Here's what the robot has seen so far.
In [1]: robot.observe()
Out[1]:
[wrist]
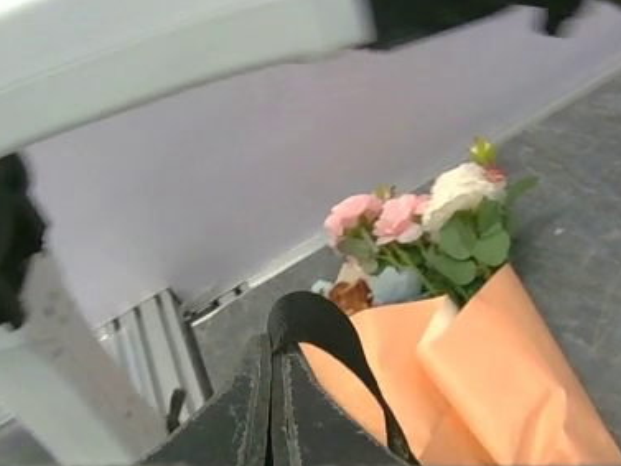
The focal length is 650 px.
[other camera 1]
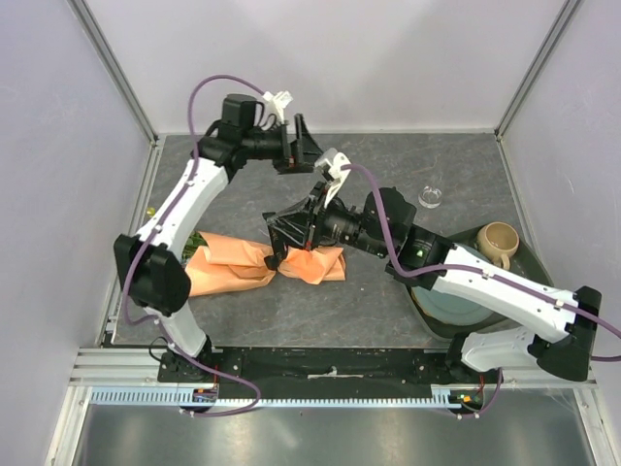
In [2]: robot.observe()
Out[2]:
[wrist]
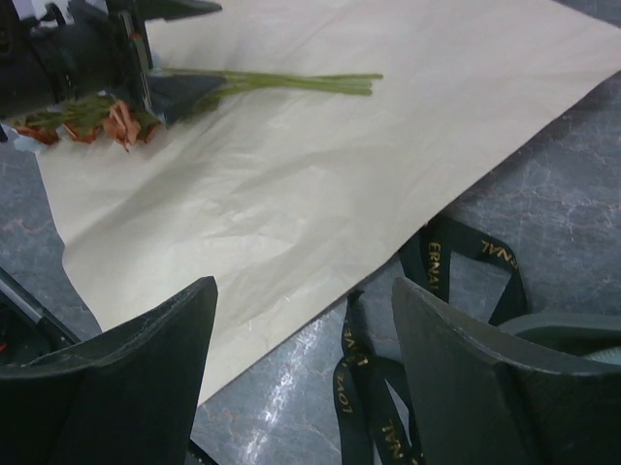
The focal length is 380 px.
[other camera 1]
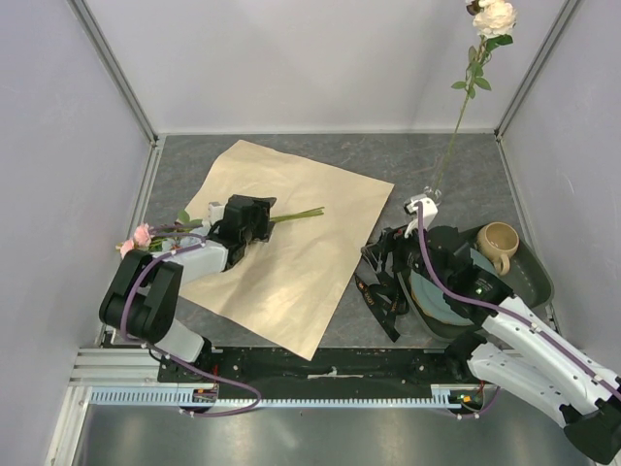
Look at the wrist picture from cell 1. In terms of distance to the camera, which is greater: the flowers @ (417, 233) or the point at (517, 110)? The point at (517, 110)
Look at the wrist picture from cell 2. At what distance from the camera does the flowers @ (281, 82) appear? 43.6 cm
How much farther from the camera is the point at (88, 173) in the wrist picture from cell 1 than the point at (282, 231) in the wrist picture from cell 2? 28.8 cm
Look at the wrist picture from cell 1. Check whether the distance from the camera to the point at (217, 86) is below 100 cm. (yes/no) Yes
